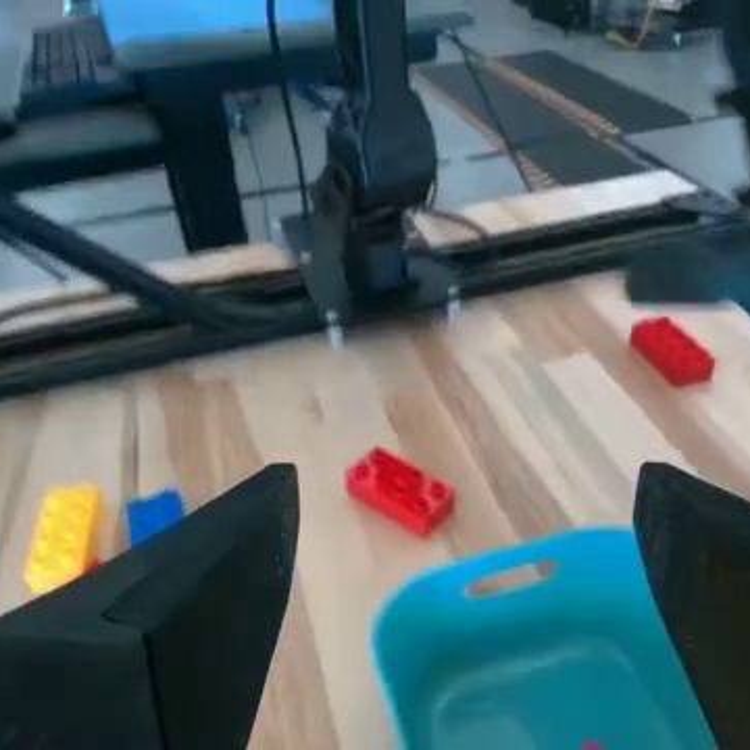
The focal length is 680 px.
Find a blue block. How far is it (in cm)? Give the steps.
Pixel: (155, 511)
Endpoints: (128, 524), (182, 507)
Apparent size = √((182 - 128)² + (524 - 507)²) = 57 px
Actual size ≈ 3.2 cm
Depth = focal length × actual size / apparent size = 680 × 3.2 / 57 = 38.2 cm
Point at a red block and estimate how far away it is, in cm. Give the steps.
Pixel: (390, 486)
Endpoints: (354, 466), (445, 517)
Apparent size = √((445 - 354)² + (517 - 466)²) = 104 px
Actual size ≈ 6.6 cm
Depth = focal length × actual size / apparent size = 680 × 6.6 / 104 = 43.2 cm
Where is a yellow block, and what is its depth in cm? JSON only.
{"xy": [71, 507], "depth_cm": 40.9}
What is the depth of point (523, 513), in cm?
42.3
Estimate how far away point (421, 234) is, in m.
0.668
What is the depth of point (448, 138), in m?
3.066
